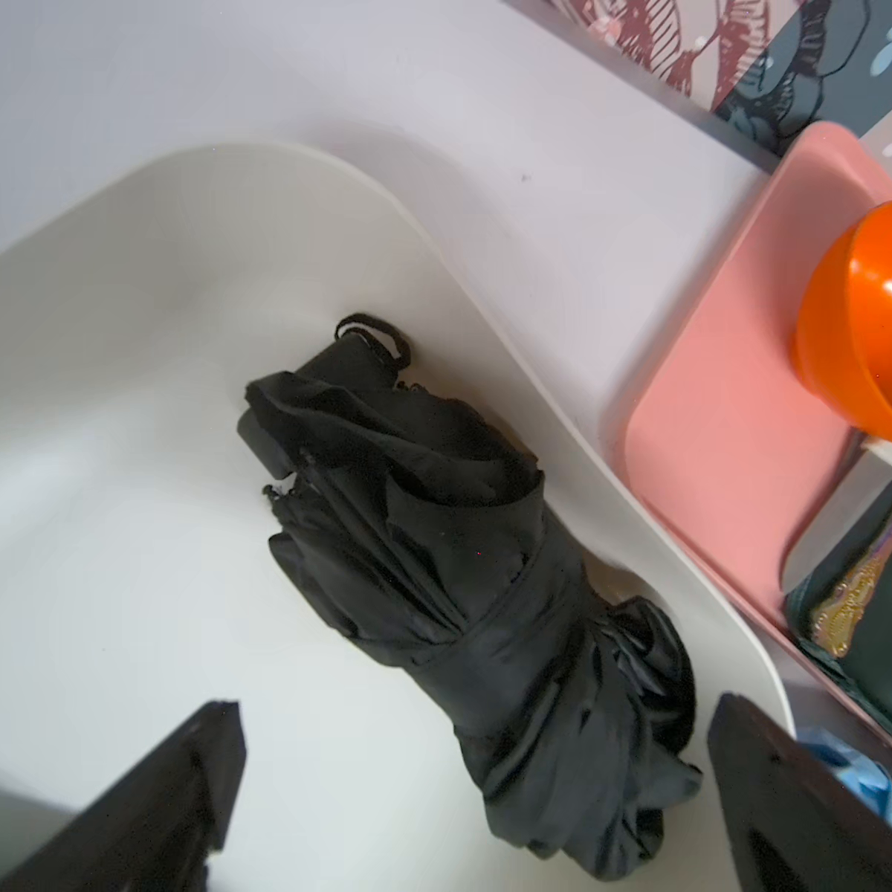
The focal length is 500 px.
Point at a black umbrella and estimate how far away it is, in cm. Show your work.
Location: (424, 549)
Edge pixels: (394, 665), (564, 529)
Apparent span = √((564 - 394)² + (665 - 529)²) = 218 px
Actual span ≈ 6.8 cm
Distance from the camera = focal length · actual span / apparent span = 500 · 6.8 / 218 = 15.6 cm
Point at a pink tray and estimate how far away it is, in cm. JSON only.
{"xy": [732, 444], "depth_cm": 25.7}
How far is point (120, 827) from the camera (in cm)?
6.5
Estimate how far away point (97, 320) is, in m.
0.14
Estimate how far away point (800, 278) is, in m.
0.29
